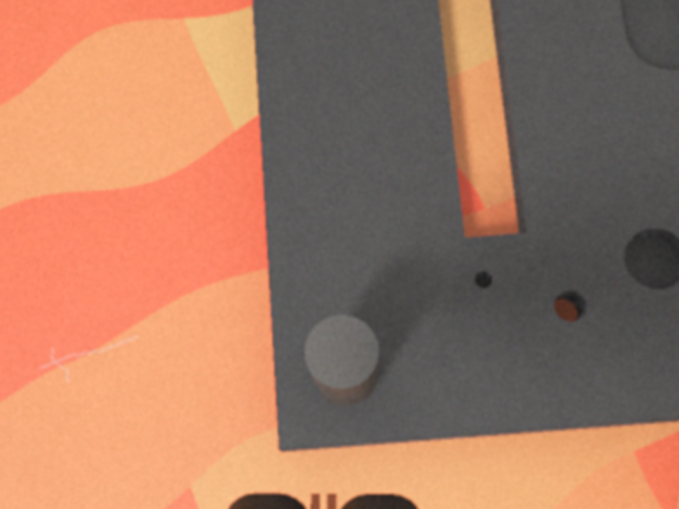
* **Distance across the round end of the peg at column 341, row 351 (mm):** 15 millimeters
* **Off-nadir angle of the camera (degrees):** 16°
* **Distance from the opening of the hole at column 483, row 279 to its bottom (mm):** 4 millimeters
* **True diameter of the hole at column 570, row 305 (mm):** 8 millimeters
